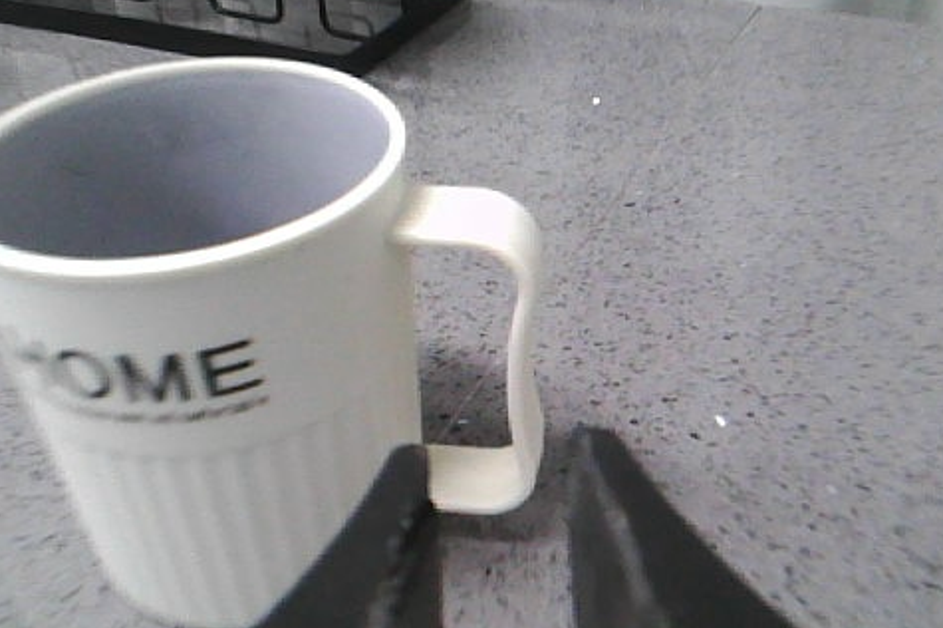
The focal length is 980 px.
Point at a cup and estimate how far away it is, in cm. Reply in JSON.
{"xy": [185, 235], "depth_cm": 22.1}
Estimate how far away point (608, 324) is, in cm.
29.0
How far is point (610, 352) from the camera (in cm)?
27.9
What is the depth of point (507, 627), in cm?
20.6
